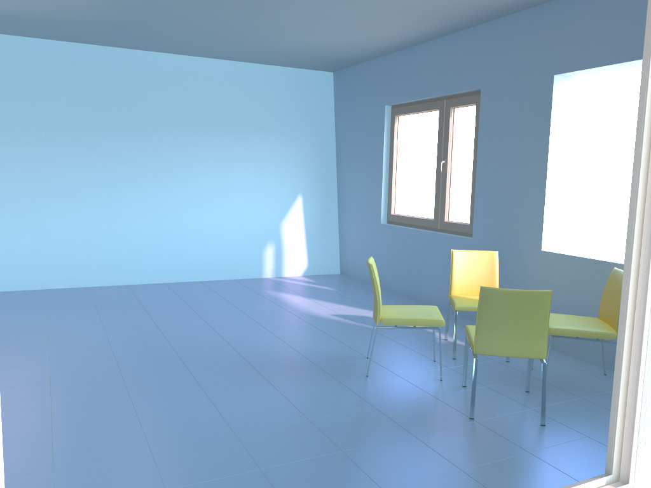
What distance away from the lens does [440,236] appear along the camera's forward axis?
206 inches

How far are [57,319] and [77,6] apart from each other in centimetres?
251

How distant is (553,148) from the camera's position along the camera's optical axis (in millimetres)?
4110

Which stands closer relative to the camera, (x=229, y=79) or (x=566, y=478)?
(x=566, y=478)

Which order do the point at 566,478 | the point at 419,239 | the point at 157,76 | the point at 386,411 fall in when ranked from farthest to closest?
the point at 157,76 > the point at 419,239 > the point at 386,411 > the point at 566,478

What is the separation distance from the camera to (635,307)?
29.8 inches

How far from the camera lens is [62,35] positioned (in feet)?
17.9

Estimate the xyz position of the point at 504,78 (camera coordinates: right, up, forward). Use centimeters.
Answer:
(141, 131, 446)

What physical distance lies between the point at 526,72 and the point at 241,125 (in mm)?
3356

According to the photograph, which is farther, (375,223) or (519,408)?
(375,223)

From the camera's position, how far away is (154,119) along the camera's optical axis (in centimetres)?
607

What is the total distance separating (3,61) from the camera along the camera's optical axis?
215 inches

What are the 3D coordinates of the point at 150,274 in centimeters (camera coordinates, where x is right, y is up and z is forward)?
(-191, -34, 614)

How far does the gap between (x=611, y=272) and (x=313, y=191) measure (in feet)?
13.1

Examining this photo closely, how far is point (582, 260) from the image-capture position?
3867mm

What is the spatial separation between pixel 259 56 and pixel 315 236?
2187mm

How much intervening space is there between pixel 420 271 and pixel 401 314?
206 cm

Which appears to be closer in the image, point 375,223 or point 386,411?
point 386,411

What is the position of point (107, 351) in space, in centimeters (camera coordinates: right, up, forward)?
(-148, -73, 383)

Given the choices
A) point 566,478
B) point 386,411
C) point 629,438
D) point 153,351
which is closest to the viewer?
point 629,438

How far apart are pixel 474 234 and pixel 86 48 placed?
4.30 meters

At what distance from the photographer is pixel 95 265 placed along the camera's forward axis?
5909 millimetres

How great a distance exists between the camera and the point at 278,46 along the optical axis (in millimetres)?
5690
